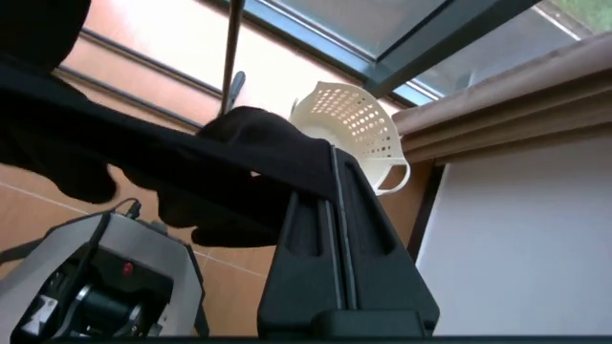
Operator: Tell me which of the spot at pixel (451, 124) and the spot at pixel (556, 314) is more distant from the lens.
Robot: the spot at pixel (451, 124)
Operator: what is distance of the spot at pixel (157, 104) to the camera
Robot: 1166 mm
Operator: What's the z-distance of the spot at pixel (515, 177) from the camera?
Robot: 1054 mm
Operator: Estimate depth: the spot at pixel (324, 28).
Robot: 1327 mm
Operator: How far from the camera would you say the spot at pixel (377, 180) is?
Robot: 1105 mm
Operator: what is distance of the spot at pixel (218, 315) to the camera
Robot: 1163 mm
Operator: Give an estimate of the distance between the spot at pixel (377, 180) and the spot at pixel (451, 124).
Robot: 313 mm
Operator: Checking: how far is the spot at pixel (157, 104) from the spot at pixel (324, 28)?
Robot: 762 mm
